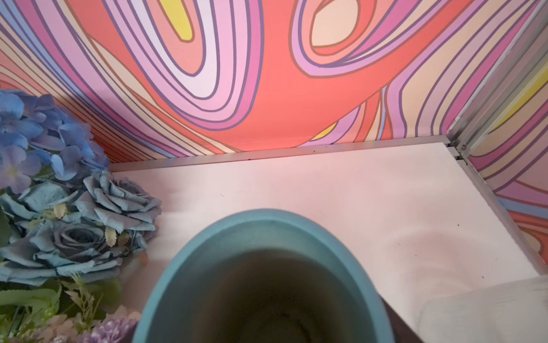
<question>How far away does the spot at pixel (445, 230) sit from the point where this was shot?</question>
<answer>Approx. 11.4 inches</answer>
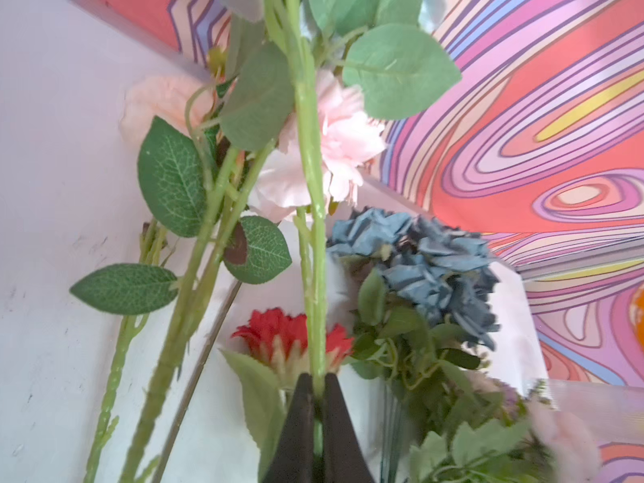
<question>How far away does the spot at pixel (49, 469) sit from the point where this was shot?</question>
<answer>Approx. 5.4 inches</answer>
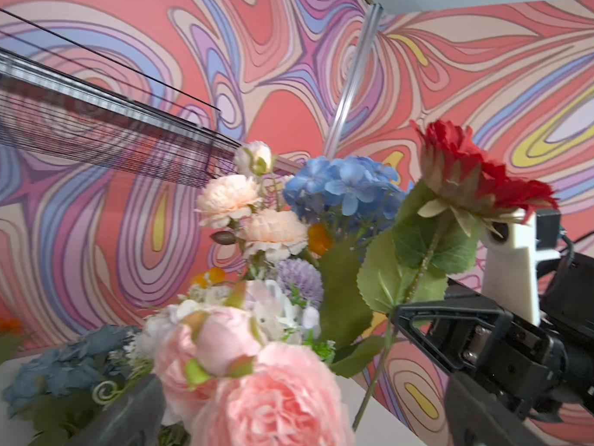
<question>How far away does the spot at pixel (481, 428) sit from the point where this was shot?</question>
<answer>Approx. 3.0 inches</answer>
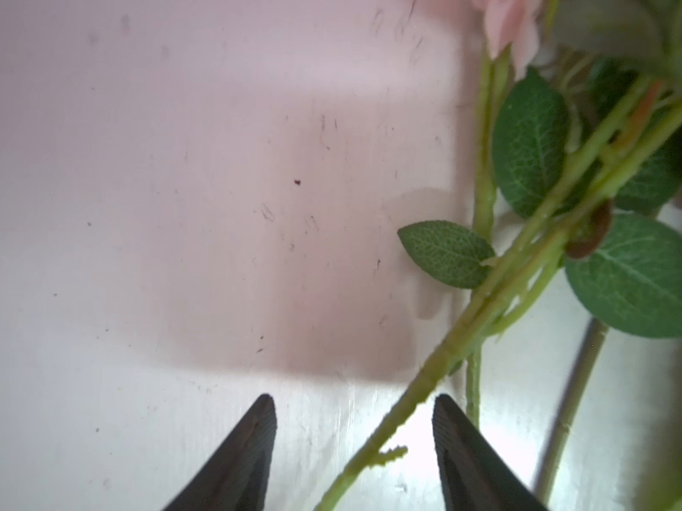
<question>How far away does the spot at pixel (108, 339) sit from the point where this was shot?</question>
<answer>Approx. 4.9 inches</answer>
